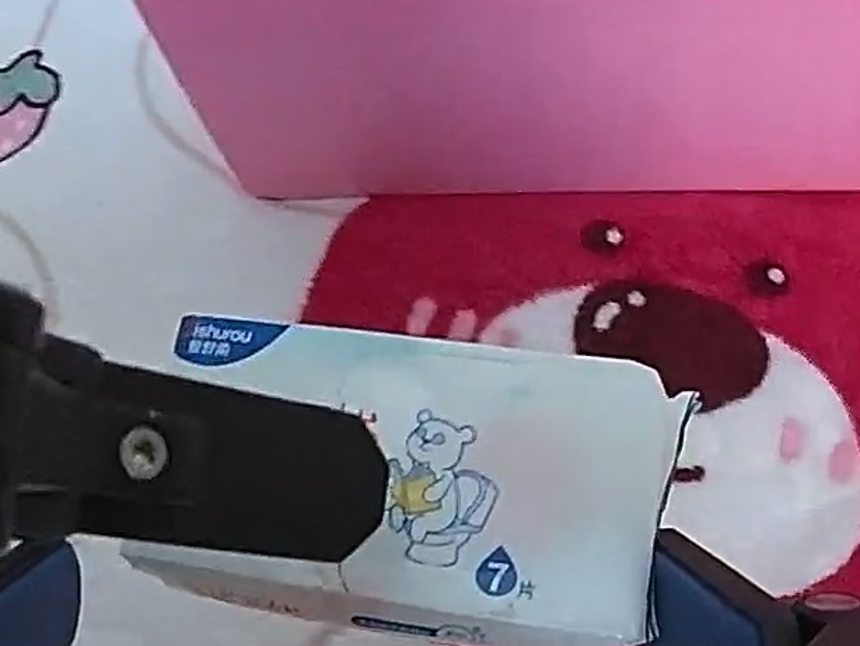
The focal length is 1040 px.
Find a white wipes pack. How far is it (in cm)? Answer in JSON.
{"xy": [534, 467], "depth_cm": 13.5}
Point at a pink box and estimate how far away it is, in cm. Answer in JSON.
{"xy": [370, 11], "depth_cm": 27.3}
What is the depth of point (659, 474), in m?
0.132
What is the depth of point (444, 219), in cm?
32.0
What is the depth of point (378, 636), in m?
0.239
